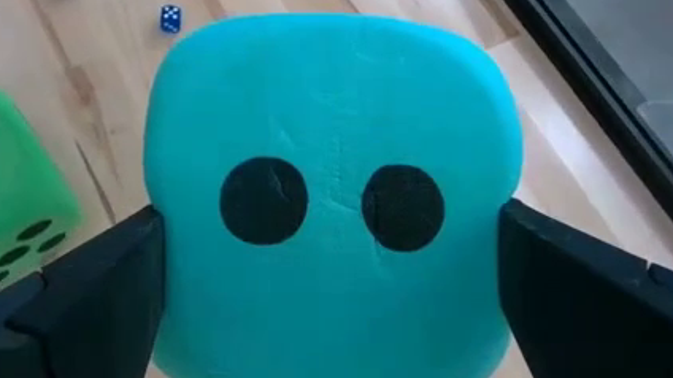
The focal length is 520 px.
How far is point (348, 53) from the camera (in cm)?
10.3
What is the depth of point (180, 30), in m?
0.370
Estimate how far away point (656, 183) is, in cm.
39.0
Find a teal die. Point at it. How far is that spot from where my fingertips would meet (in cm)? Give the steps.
Where the fingertips would meet: at (340, 231), depth ≈ 10.9 cm
Teal die: at (334, 210), depth ≈ 10.0 cm
Ahead = object depth - fingertip depth = 10.0 - 10.9 = -0.9 cm
Right of the fingertips ≈ -0.2 cm
Down from the fingertips ≈ -0.6 cm
Total distance = √(ahead² + right² + down²) = √((-0.9)² + (-0.2)² + (-0.6)²) = 1.1 cm
